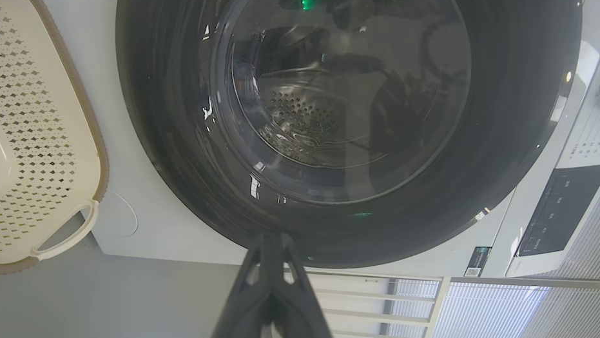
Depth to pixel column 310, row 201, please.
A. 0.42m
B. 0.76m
A.
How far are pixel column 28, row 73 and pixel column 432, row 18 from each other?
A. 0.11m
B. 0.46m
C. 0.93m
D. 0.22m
B.
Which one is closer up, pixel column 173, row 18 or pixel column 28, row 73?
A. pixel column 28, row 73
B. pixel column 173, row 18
B.
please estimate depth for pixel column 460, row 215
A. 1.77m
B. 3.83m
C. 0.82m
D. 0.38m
D.
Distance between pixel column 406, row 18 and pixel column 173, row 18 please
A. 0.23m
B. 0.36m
A.
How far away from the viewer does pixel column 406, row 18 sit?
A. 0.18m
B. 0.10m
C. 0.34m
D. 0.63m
C.
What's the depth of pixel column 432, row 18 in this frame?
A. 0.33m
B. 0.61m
A.
